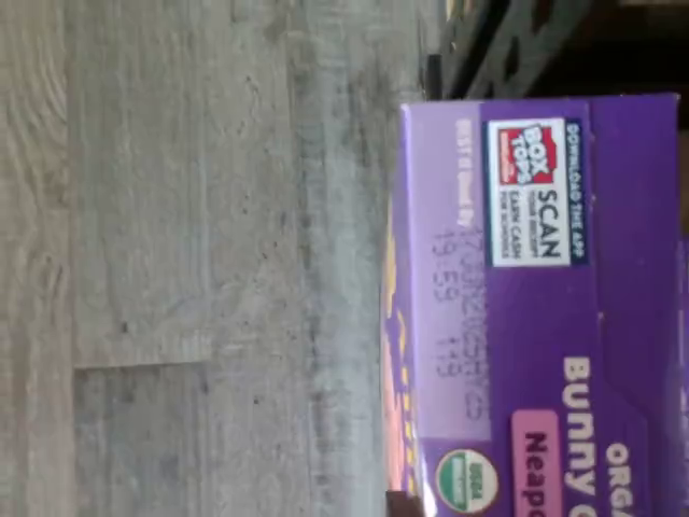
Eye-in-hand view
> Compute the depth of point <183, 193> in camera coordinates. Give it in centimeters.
41.3
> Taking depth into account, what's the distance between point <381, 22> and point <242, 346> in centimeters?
22.7
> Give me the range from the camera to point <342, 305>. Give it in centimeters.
40.8
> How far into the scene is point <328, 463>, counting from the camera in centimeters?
39.9
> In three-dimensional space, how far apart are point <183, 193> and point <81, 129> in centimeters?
7.7
